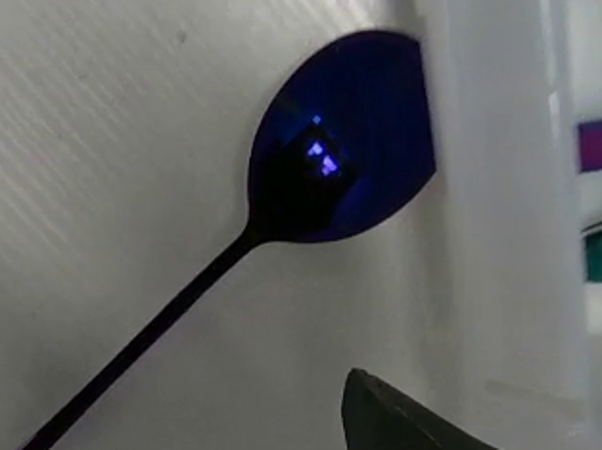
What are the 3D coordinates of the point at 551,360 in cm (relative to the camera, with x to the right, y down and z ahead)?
(4.9, 2.7, 15.7)

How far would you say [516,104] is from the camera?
0.15 m

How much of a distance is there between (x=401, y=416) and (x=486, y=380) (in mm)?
55

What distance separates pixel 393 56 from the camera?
0.584 ft

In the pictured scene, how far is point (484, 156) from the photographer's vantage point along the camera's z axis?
0.15 metres

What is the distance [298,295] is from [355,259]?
0.02m

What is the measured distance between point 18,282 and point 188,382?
0.177ft

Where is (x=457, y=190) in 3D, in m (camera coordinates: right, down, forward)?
(0.031, -0.007, 0.160)

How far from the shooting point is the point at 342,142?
17.6 centimetres

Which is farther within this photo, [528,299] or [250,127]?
[250,127]

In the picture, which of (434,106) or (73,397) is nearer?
(434,106)

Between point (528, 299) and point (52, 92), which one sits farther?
point (52, 92)

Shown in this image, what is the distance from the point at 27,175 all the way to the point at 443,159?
0.336 feet

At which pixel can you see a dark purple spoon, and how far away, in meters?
[196,295], 0.194 meters

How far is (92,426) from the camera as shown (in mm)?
203

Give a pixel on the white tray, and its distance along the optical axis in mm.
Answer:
[484,123], 152 mm

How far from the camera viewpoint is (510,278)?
15.8 cm

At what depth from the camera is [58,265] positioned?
193 mm

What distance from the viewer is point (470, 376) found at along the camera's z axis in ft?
0.56
